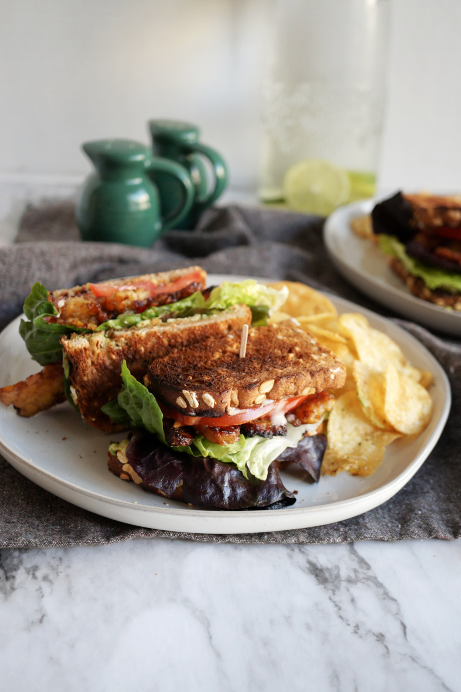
**Say the depth of the tomato slice located at [235, 417].**
Approx. 16.8 inches

**What's the range from the camera to the pile of potato chips?**
Approx. 19.0 inches

**Find the distance between the sandwich located at [227, 418] and the camera.**
Approx. 16.7 inches

**Depth ordering question: the green ceramic jug located at [129, 194] in front of the potato chip located at [379, 348] relative to the camera?**
No

**Please report how much more distance separates the camera from point [254, 296] than from the toasted bread slice located at [247, 375].**
Approx. 3.2 inches

**Of the two, point [350, 214] and point [324, 432], which one is farther back?**
Point [350, 214]

